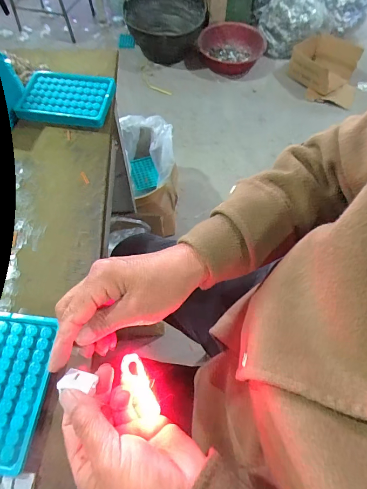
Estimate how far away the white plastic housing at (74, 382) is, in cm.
23.7
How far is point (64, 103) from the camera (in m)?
0.456
